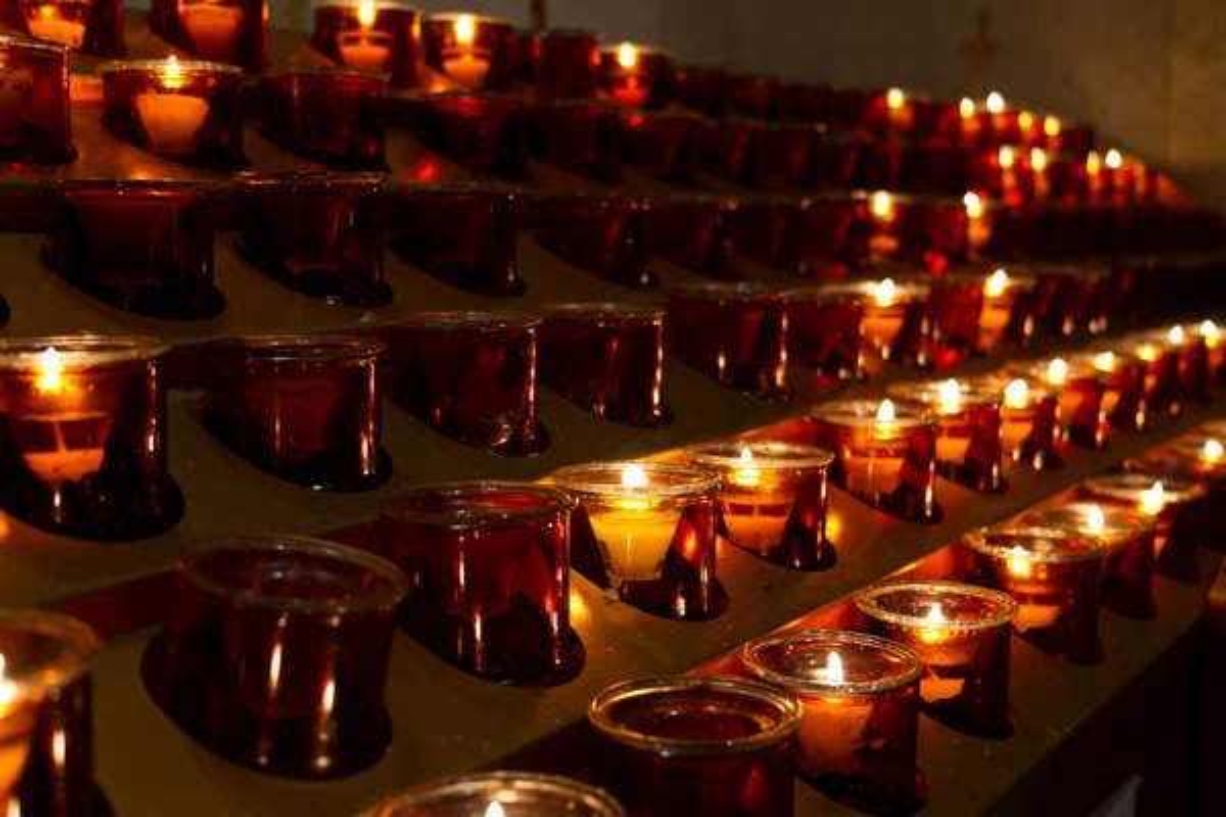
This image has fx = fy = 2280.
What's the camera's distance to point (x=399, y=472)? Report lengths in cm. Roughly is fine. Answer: Estimated at 78 centimetres.
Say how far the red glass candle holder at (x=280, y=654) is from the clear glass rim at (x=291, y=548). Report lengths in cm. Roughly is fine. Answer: About 6 centimetres apart.
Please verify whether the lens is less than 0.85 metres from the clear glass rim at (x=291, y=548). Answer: yes
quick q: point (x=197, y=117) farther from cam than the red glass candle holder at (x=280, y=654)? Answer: yes
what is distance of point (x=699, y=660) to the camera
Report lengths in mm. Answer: Looks like 770 millimetres.
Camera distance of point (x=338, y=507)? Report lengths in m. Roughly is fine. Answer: Approximately 0.73 metres.
